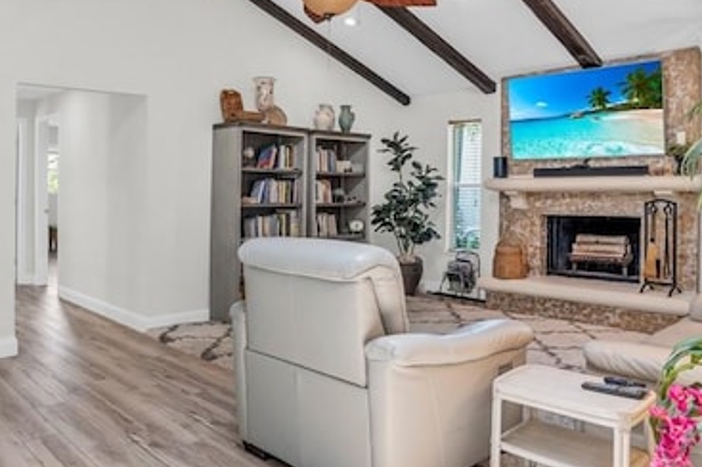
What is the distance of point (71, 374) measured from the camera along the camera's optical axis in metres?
4.10

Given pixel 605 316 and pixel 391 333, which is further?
pixel 605 316

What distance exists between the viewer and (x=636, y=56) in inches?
221

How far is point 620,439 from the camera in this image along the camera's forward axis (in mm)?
2117

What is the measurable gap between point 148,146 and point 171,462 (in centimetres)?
304

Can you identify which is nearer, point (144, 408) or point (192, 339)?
point (144, 408)

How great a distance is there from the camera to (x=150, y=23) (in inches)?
199

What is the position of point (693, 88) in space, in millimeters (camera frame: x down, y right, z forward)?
(-1270, 2980, 5339)

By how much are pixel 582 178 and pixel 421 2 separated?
3.18m

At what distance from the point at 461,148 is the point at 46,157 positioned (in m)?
4.86

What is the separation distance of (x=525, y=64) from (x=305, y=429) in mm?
4719

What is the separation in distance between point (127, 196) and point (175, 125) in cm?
79

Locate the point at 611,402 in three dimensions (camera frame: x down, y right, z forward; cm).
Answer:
(57, 89, 218)

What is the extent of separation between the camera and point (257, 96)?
577 centimetres

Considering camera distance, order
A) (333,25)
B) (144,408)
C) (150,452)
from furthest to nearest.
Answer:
(333,25) → (144,408) → (150,452)

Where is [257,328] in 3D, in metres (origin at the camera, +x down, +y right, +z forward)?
(0.42, -0.42, 2.80)

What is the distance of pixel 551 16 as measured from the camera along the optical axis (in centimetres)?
503

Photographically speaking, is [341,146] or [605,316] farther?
[341,146]

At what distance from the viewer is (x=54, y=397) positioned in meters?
3.67

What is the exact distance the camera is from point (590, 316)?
5.86 metres

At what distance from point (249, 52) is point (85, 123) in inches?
72.0

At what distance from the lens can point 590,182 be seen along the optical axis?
18.7 feet

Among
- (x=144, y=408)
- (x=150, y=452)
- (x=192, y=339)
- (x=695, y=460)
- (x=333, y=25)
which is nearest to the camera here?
(x=695, y=460)
